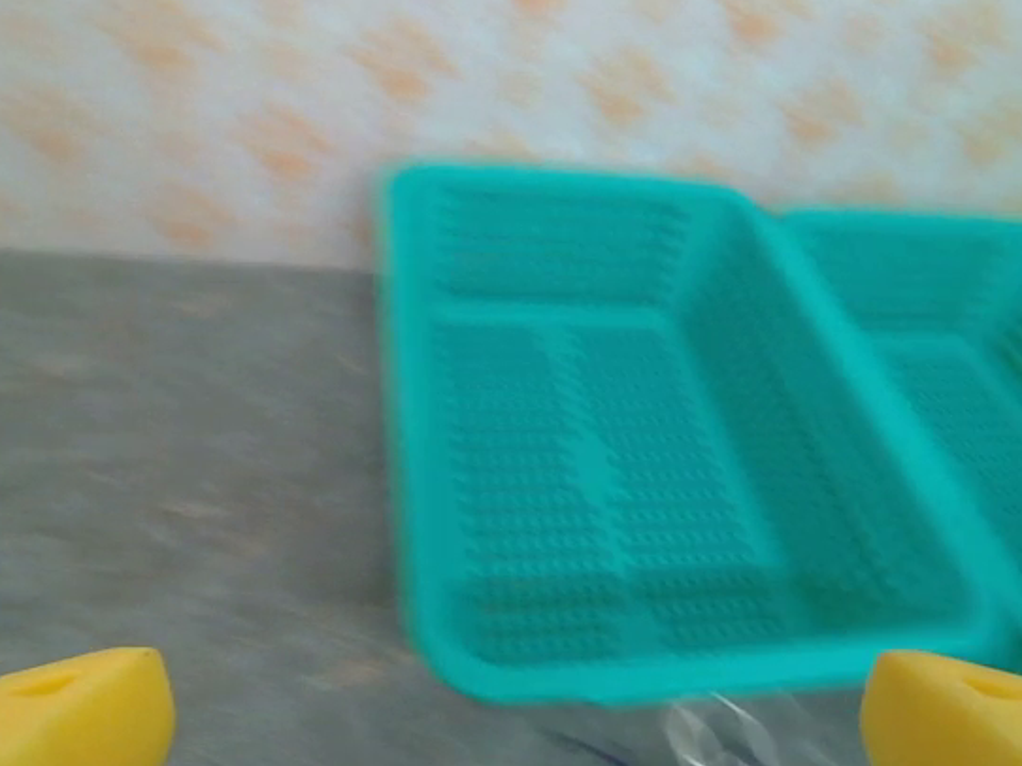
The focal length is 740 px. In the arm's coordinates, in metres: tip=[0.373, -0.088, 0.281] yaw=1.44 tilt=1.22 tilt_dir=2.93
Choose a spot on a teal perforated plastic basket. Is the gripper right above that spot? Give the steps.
Teal perforated plastic basket: at (672, 487)
Going straight down, the gripper lands: below the image
Error right in the image ≈ 0.151 m
Error up in the image ≈ 0.248 m
Image right, in the arm's axes = (cos(yaw), sin(yaw)) = (cos(1.44), sin(1.44)) = (0.130, 0.991)
Image up, in the arm's axes = (-sin(yaw), cos(yaw)) = (-0.991, 0.130)
Move = error right × image right + error up × image up = 0.151 × (0.130, 0.991) + 0.248 × (-0.991, 0.130) = (-0.226, 0.182) m
Target = tip + move = (0.373, -0.088) + (-0.226, 0.182) = (0.147, 0.094) m
Length of the move = √((-0.226)² + 0.182²) = 0.290 m
Lined up (within 0.02 m)? 0.290 ≥ 0.02, so no
